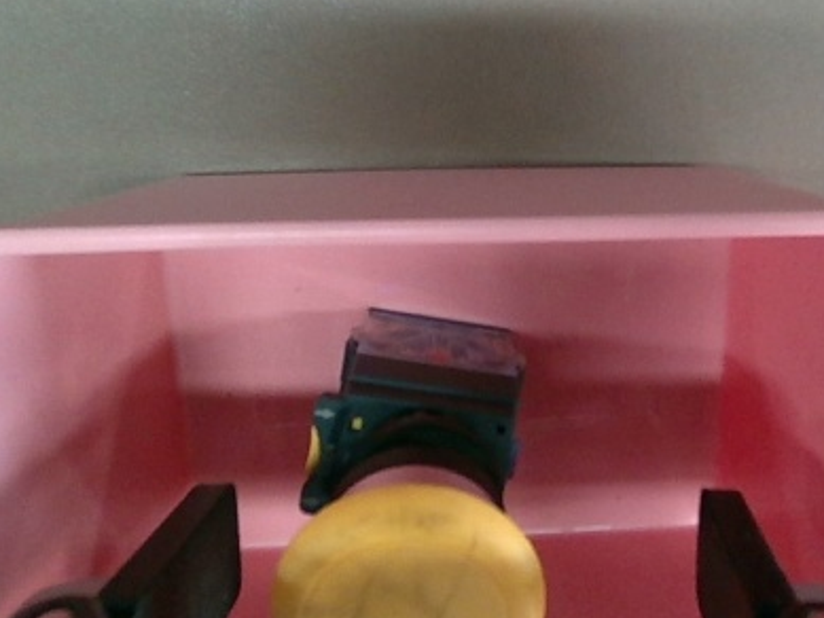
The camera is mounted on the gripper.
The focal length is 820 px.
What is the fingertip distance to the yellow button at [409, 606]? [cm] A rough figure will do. 5
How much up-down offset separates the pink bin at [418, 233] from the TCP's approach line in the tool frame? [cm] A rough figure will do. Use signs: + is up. 6
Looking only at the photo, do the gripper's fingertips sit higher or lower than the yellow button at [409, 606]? higher
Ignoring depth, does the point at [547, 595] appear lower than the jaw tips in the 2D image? yes
